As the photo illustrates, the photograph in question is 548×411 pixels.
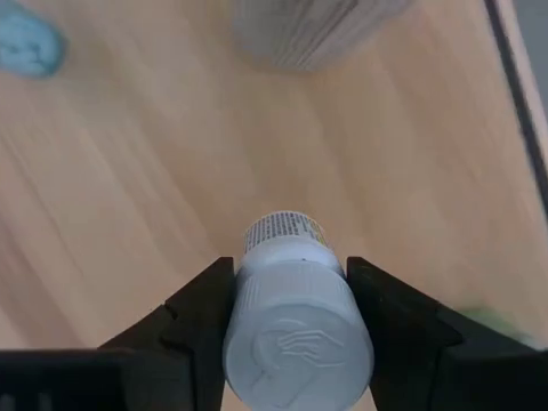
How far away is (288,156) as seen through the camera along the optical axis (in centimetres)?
15.7

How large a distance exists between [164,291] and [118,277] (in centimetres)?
5.6

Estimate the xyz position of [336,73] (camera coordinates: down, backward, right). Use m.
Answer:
(-0.054, -0.152, 0.025)

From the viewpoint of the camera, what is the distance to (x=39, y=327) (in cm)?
20.2

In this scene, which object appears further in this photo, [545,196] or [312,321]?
[545,196]

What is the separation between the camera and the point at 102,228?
15.5cm

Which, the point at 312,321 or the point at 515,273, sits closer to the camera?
the point at 312,321

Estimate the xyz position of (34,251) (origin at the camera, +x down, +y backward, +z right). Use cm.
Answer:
(2.5, -19.5, -13.1)

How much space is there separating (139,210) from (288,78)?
8.3 cm

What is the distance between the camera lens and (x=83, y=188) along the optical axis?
151mm

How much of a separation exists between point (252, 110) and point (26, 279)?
0.158 metres

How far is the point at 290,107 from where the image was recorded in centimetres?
15.3

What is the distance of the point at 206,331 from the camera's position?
69mm

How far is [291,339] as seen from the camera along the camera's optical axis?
0.254ft

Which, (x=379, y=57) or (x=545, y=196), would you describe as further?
(x=545, y=196)

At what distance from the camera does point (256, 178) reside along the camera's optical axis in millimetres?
157

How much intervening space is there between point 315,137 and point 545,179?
126 millimetres
